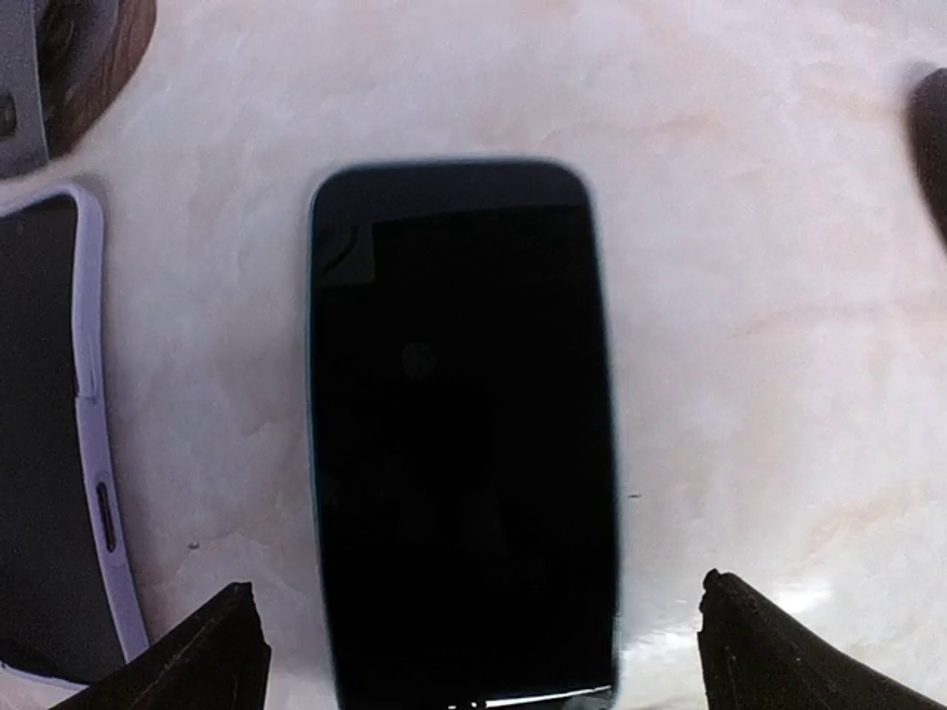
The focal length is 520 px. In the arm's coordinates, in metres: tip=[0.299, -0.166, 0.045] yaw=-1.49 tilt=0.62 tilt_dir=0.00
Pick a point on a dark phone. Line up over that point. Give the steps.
Dark phone: at (462, 431)
Going straight down, the gripper lands at: (475, 582)
Offset right in the image ≈ -0.002 m
Offset up in the image ≈ 0.037 m
Image right, in the arm's axes = (cos(yaw), sin(yaw)) = (cos(-1.49), sin(-1.49)) = (0.081, -0.997)
Image up, in the arm's axes = (-sin(yaw), cos(yaw)) = (0.997, 0.081)
Move = offset right × image right + offset up × image up = -0.002 × (0.081, -0.997) + 0.037 × (0.997, 0.081) = (0.037, 0.005) m
Goal = tip + move = (0.299, -0.166) + (0.037, 0.005) = (0.336, -0.161) m
Distance to move = √(0.037² + 0.005²) = 0.037 m
Lined up before moving (within 0.02 m)? 0.037 ≥ 0.02, so no
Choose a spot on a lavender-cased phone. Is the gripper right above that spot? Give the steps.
Lavender-cased phone: at (45, 444)
Going straight down, the gripper lands at: (475, 582)
Offset right in the image ≈ -0.118 m
Offset up in the image ≈ 0.032 m
Image right, in the arm's axes = (cos(yaw), sin(yaw)) = (cos(-1.49), sin(-1.49)) = (0.081, -0.997)
Image up, in the arm's axes = (-sin(yaw), cos(yaw)) = (0.997, 0.081)
Move = offset right × image right + offset up × image up = -0.118 × (0.081, -0.997) + 0.032 × (0.997, 0.081) = (0.022, 0.120) m
Goal = tip + move = (0.299, -0.166) + (0.022, 0.120) = (0.321, -0.046) m
Distance to move = √(0.022² + 0.120²) = 0.122 m
Lined up (within 0.02 m)? 0.122 ≥ 0.02, so no
